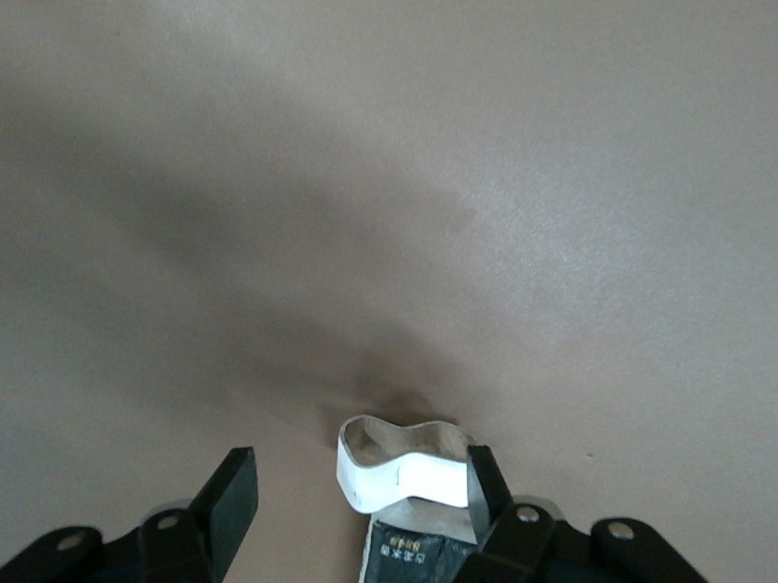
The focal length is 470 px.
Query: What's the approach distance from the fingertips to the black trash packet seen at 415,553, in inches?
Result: 0.4in
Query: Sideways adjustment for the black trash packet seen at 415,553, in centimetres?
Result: right: 2.0cm
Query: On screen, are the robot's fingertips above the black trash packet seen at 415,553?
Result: yes
